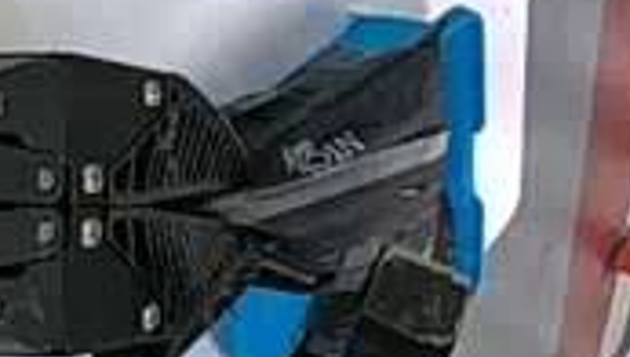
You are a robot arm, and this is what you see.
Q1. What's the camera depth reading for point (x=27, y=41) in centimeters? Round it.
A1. 37 centimetres

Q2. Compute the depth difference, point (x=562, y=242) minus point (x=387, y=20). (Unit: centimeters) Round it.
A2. 329 centimetres

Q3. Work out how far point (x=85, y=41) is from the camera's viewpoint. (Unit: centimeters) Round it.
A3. 39 centimetres

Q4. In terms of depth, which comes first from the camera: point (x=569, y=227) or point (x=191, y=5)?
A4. Point (x=191, y=5)

